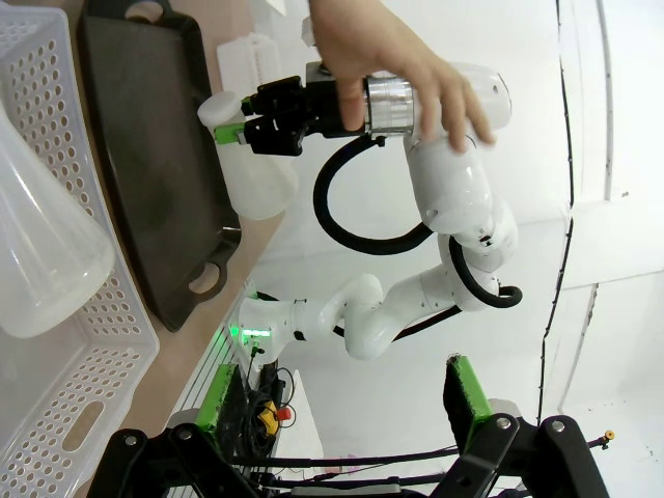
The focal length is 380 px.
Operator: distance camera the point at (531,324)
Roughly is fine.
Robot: 1.9 metres
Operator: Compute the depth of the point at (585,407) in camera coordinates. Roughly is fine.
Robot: 2.2 metres
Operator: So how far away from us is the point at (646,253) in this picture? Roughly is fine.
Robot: 1.6 metres
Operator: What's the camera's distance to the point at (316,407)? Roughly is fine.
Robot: 2.2 metres
